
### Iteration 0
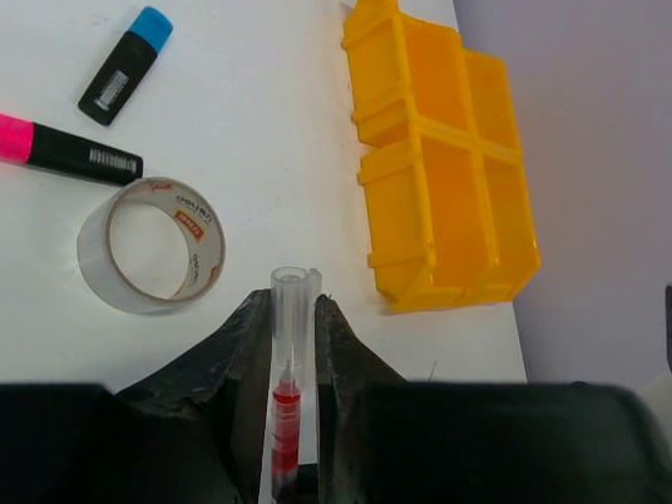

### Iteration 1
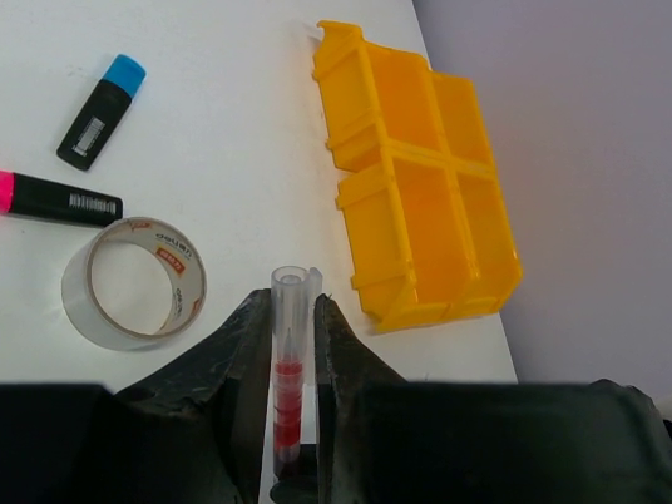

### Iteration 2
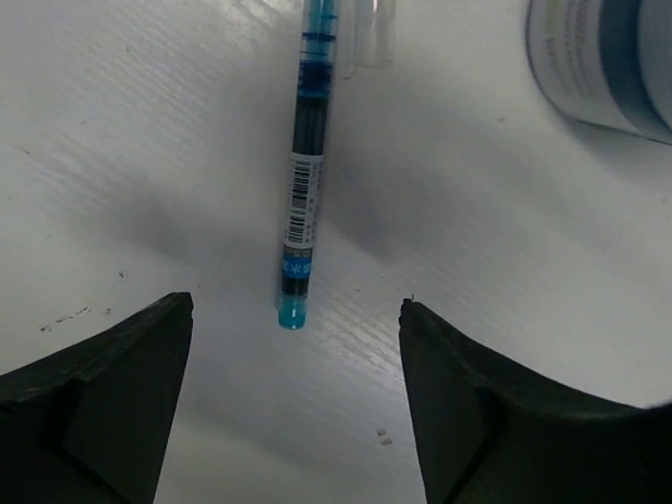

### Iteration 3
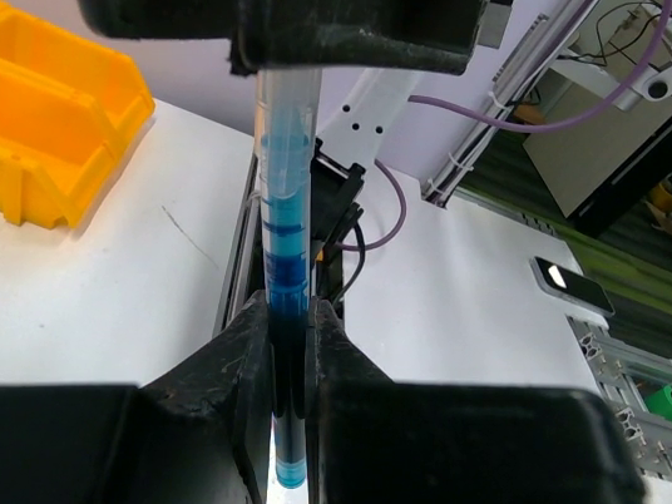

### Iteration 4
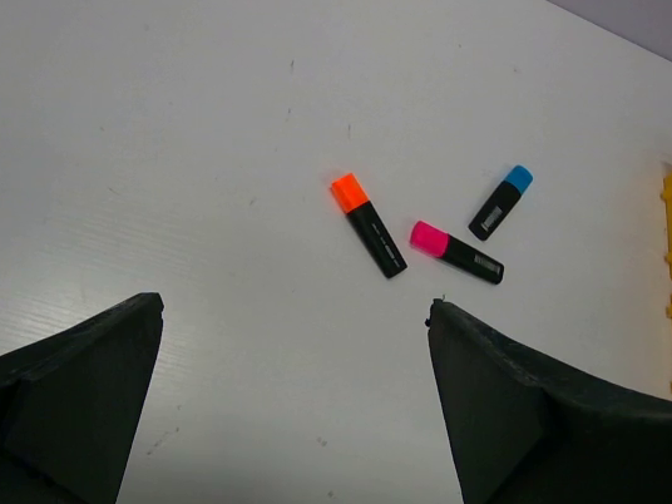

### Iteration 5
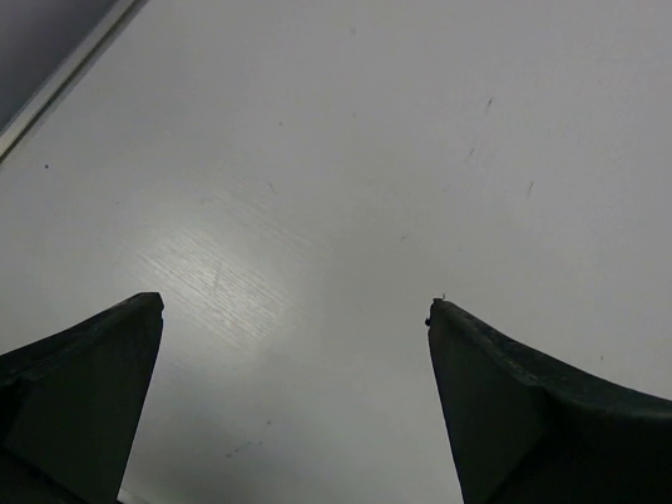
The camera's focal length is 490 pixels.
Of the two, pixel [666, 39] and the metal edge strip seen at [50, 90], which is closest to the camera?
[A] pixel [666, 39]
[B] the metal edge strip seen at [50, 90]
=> [B] the metal edge strip seen at [50, 90]
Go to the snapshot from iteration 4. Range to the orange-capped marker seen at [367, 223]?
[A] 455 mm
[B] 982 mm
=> [A] 455 mm
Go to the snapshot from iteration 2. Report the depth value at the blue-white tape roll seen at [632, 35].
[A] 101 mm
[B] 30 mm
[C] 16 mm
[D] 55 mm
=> [A] 101 mm
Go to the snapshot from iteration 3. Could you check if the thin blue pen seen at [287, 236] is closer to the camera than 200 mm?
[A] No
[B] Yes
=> [B] Yes
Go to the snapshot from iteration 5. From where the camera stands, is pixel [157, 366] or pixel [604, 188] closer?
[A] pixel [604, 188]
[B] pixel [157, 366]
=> [B] pixel [157, 366]
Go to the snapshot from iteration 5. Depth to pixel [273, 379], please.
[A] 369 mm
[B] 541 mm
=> [A] 369 mm
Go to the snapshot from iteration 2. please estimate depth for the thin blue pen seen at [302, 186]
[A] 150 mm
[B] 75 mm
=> [A] 150 mm
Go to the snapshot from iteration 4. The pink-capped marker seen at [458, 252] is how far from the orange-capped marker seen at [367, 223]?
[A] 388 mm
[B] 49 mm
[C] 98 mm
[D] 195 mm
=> [C] 98 mm
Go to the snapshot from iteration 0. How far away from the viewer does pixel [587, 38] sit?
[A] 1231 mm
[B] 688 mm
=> [B] 688 mm
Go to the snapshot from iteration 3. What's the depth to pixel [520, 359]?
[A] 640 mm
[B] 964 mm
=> [A] 640 mm
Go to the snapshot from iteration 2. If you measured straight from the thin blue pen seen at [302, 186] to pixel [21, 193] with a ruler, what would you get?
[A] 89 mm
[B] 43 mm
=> [A] 89 mm
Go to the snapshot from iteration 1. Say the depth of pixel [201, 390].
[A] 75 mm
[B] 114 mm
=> [A] 75 mm
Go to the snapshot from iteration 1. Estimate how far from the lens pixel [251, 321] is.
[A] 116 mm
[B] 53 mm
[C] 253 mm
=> [A] 116 mm
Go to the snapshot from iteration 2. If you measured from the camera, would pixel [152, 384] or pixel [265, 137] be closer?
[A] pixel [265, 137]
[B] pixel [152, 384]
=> [B] pixel [152, 384]
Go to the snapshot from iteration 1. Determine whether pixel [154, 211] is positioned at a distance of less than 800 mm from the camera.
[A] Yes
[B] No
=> [A] Yes
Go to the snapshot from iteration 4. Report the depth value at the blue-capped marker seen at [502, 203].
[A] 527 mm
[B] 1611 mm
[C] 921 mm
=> [A] 527 mm
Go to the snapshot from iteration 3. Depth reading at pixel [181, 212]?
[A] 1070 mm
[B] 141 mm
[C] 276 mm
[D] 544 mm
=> [D] 544 mm
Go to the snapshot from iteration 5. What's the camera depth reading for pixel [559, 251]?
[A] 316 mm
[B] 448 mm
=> [B] 448 mm
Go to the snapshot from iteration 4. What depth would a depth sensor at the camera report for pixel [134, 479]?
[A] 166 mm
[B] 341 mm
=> [B] 341 mm
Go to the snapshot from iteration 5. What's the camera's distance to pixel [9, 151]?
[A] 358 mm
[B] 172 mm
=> [A] 358 mm
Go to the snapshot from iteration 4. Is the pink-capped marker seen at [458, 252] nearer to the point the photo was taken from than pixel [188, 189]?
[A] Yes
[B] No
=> [B] No
